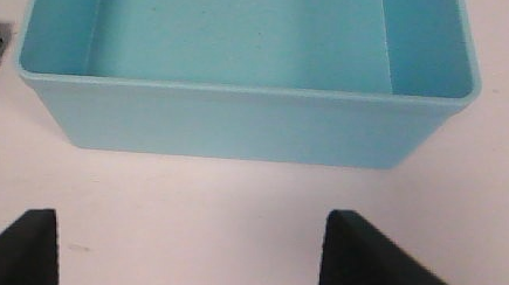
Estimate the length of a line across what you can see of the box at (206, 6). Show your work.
Actual size ≈ 23.3 cm
Edges: (32, 6), (462, 6)
Size in pixels = 462 - 32 = 430 px
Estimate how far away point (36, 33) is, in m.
0.32
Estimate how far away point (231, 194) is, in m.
0.37
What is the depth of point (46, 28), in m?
0.34
